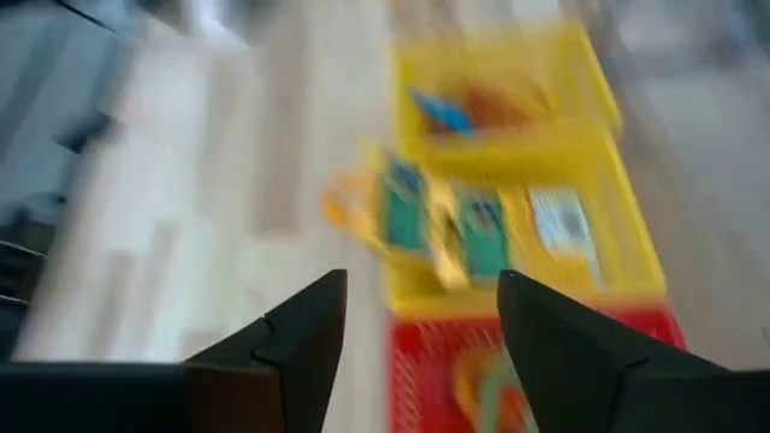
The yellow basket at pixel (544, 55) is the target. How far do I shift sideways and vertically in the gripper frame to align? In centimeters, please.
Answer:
right 13 cm and up 7 cm
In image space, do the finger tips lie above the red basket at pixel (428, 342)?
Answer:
yes
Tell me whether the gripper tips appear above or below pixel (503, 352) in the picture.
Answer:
above
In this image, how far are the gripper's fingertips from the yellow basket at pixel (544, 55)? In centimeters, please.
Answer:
30 cm
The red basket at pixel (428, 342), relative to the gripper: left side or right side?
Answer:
right
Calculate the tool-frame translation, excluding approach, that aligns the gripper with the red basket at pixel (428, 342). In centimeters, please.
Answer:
right 2 cm and down 10 cm
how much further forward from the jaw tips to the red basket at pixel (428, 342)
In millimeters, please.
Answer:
102 mm
